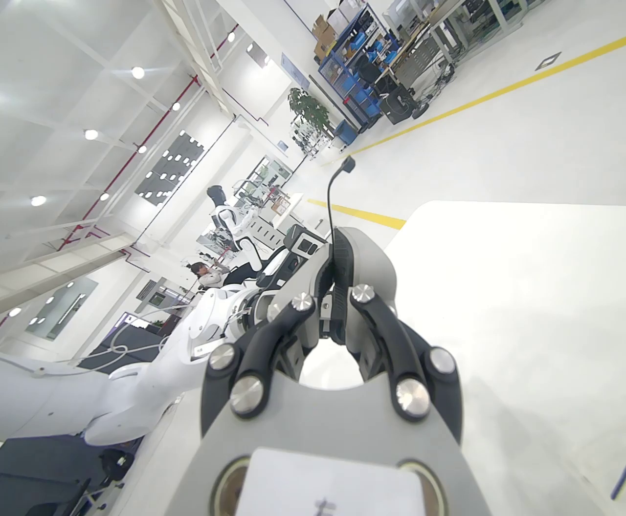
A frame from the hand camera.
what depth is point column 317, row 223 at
12.0ft
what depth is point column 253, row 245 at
9.7ft
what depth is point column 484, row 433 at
0.9ft
